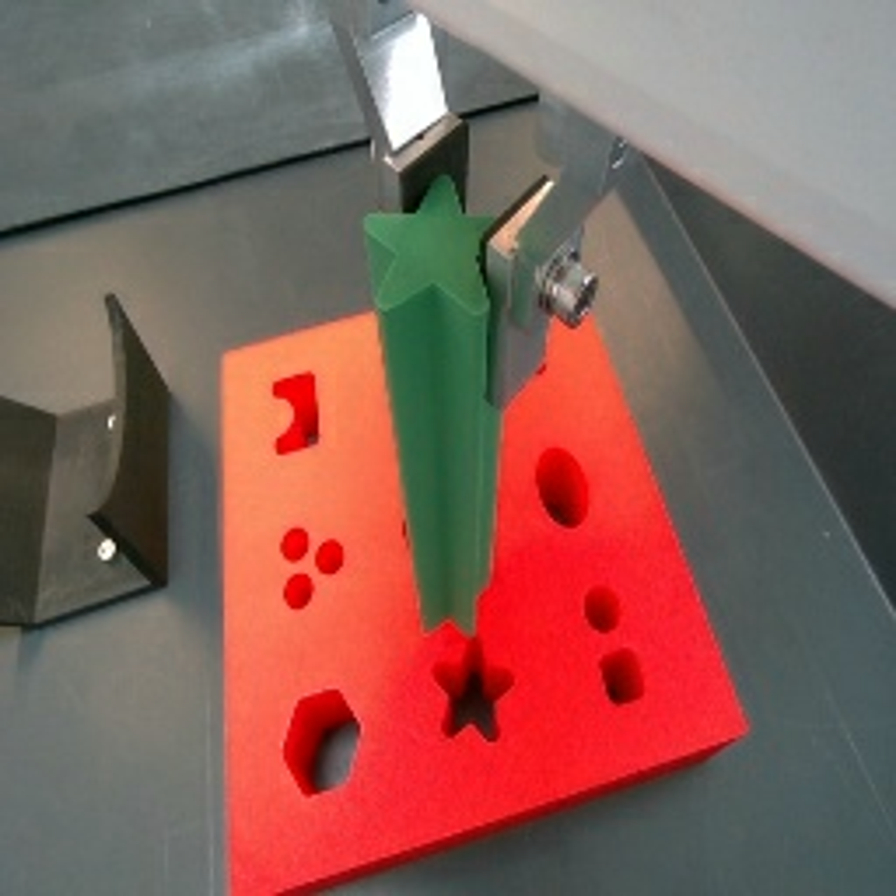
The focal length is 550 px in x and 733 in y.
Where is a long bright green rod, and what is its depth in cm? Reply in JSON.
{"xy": [439, 456], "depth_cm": 16.9}
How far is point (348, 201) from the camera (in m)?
0.473
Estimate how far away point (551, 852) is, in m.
0.267
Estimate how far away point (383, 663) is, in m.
0.260
